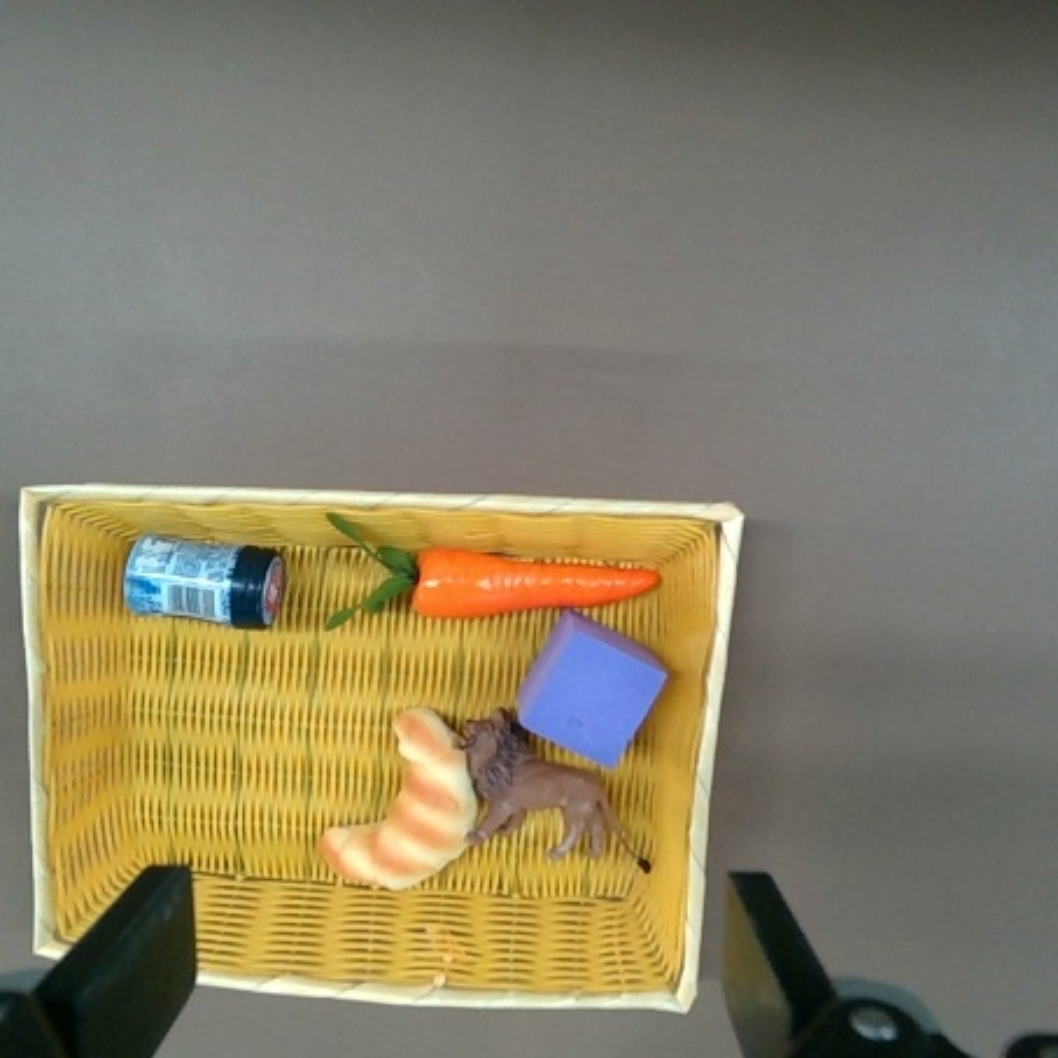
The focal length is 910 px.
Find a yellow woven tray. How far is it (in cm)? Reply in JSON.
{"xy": [82, 770], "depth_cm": 53.8}
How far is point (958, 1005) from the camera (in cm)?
57.3
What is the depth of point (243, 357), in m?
0.537
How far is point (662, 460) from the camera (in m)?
0.537
